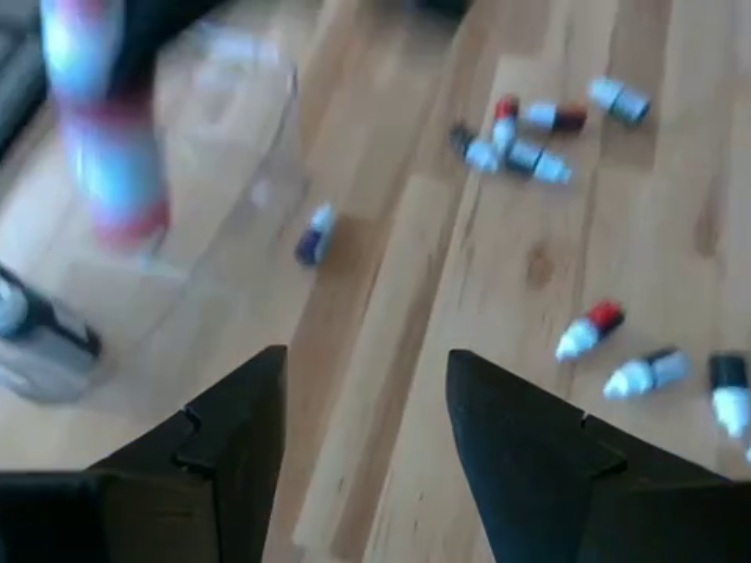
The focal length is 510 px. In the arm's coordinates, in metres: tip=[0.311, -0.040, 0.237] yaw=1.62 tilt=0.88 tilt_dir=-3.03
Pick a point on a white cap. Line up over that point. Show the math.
White cap: pixel (606, 86)
Going straight down, the gripper lands at: (380, 506)
Gap right in the picture ≈ 0.196 m
Gap up in the picture ≈ 0.301 m
Picture right, in the arm's axes = (cos(yaw), sin(yaw)) = (cos(1.62), sin(1.62)) = (-0.049, 0.999)
Picture up, in the arm's axes = (-sin(yaw), cos(yaw)) = (-0.999, -0.049)
Move = gap right × picture right + gap up × picture up = 0.196 × (-0.049, 0.999) + 0.301 × (-0.999, -0.049) = (-0.310, 0.181) m
Goal = tip + move = (0.311, -0.040) + (-0.310, 0.181) = (0.001, 0.141) m
Length of the move = √((-0.310)² + 0.181²) = 0.359 m
Lined up already (within 0.02 m)? 0.359 ≥ 0.02, so no
